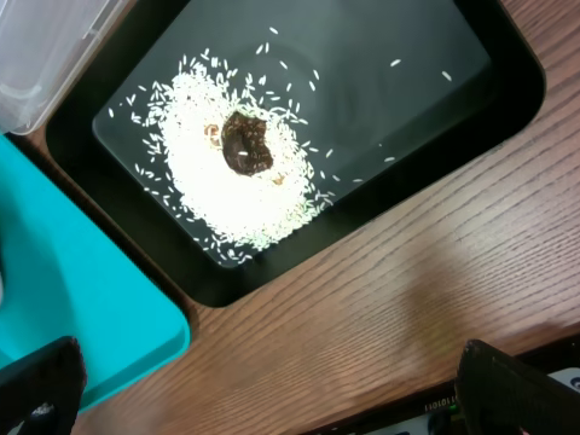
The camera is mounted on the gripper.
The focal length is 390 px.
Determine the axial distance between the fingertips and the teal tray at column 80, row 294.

0.261 m

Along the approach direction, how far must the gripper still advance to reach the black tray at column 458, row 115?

0.173 m

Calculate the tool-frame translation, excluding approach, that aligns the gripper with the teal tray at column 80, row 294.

0.197 m left / 0.171 m down

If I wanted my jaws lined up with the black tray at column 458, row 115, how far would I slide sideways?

0.116 m right

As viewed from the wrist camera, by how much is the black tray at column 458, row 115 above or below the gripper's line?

0.028 m up

